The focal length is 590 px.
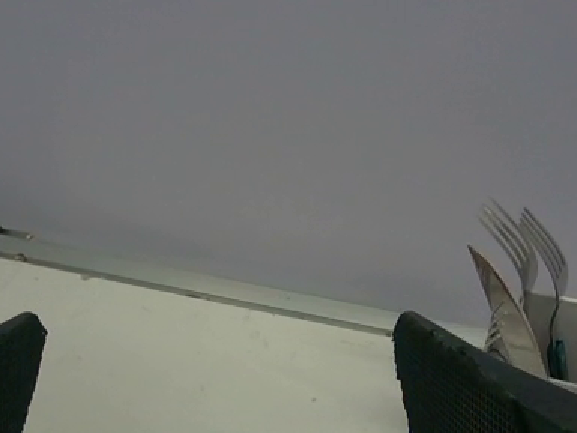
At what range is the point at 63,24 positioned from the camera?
0.40 meters

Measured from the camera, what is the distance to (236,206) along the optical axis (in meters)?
0.49

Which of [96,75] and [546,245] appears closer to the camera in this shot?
[546,245]

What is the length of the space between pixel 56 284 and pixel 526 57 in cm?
40.9

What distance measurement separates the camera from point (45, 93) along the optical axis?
0.45 metres

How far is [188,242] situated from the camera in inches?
20.92

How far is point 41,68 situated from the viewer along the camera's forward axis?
1.412 ft

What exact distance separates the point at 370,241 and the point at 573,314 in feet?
0.54

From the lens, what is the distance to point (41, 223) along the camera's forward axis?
1.801ft

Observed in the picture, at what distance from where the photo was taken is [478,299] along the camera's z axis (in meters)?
0.52

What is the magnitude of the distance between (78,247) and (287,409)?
0.26 meters

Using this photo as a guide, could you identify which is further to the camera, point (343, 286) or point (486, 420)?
point (343, 286)

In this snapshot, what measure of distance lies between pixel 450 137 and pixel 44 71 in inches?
11.71

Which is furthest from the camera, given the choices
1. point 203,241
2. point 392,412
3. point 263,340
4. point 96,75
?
point 203,241

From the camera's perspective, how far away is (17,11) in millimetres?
400

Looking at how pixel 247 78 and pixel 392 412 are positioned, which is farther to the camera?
pixel 392 412

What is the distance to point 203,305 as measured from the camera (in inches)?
20.05

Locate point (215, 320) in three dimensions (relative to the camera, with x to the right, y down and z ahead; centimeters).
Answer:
(-6.3, 9.0, 49.9)

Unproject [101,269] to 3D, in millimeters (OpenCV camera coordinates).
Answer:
(-174, 49, 531)

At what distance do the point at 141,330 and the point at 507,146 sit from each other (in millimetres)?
316

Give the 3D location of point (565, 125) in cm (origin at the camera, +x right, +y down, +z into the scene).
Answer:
(17.7, -5.7, 39.2)

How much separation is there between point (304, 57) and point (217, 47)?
0.06m

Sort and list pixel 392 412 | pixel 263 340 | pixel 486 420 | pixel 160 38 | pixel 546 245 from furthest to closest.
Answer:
pixel 263 340, pixel 392 412, pixel 160 38, pixel 546 245, pixel 486 420
